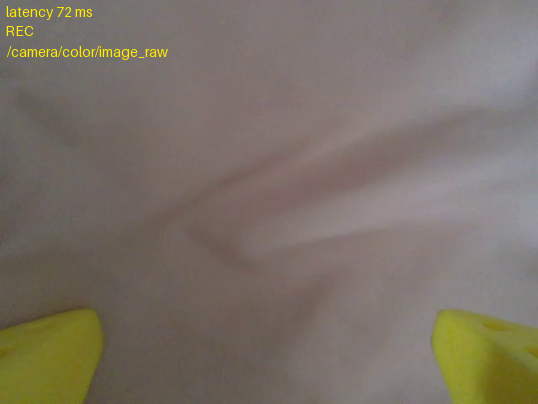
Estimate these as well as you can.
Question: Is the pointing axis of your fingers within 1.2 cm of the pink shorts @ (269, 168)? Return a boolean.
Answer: False

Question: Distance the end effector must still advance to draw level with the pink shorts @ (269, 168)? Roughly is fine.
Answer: About 5 cm, forward only.

